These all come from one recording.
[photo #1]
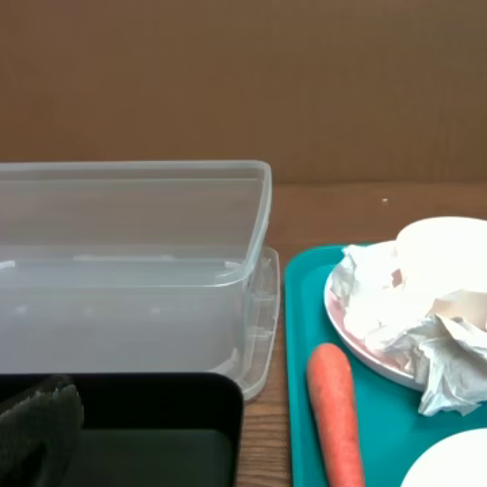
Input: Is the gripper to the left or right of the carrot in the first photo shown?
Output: left
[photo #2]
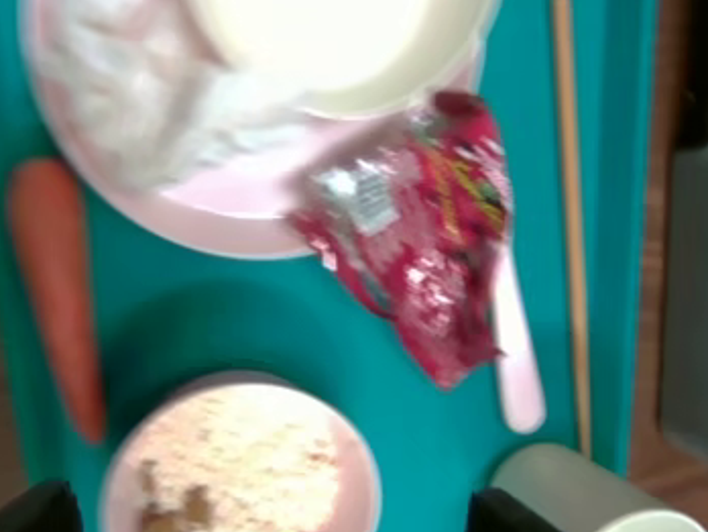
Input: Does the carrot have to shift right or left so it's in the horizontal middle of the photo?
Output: right
